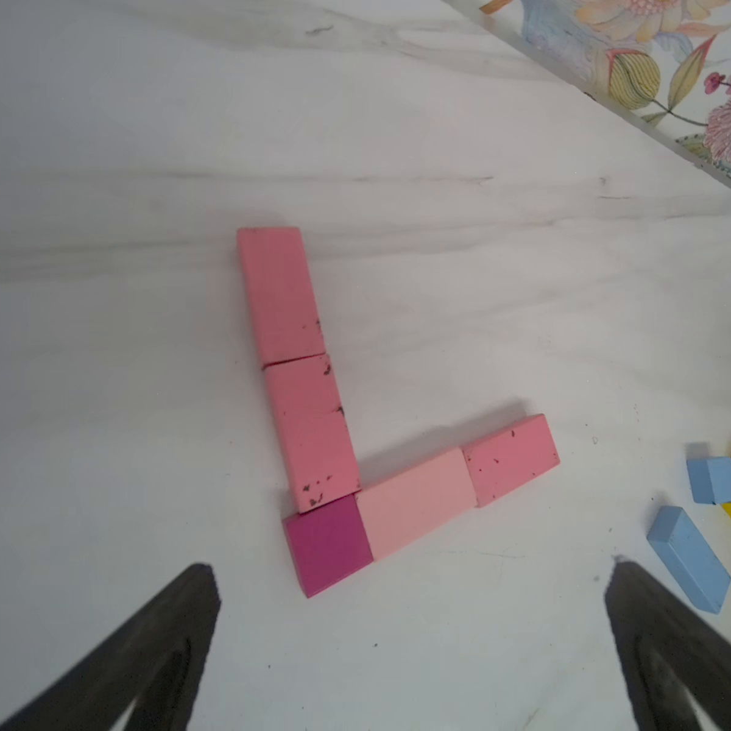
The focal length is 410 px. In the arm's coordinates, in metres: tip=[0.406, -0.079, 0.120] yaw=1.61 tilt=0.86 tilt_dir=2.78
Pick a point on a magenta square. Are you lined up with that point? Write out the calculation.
Magenta square: pixel (329, 543)
Spot straight below the gripper: (329, 546)
Gap right in the picture ≈ 0.000 m
Gap up in the picture ≈ 0.001 m
Picture right, in the arm's axes = (cos(yaw), sin(yaw)) = (cos(1.61), sin(1.61)) = (-0.039, 0.999)
Picture up, in the arm's axes = (-sin(yaw), cos(yaw)) = (-0.999, -0.039)
Move = gap right * picture right + gap up * picture up = 0.000 * (-0.039, 0.999) + 0.001 * (-0.999, -0.039) = (-0.001, 0.000) m
Target = tip + move = (0.406, -0.079) + (-0.001, 0.000) = (0.405, -0.079) m
Distance to move = sqrt((-0.001)^2 + 0.000^2) = 0.001 m
Lined up (within 0.02 m)? 0.001 < 0.02, so yes
